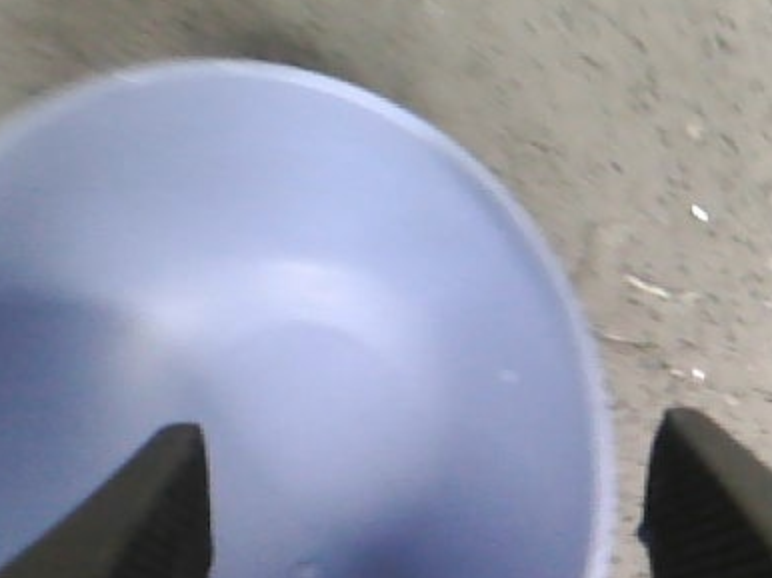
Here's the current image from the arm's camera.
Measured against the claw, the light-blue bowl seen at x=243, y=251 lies left.
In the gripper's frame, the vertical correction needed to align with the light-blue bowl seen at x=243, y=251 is 2.3 centimeters down.
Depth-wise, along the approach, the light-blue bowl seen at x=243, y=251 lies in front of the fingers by 13.0 centimeters.
